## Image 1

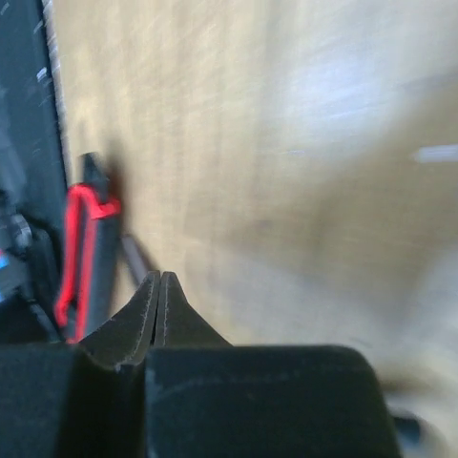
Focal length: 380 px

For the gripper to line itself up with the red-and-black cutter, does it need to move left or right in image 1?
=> left
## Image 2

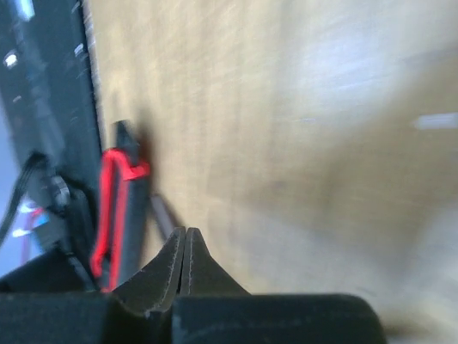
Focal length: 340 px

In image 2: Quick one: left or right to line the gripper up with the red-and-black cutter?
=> left
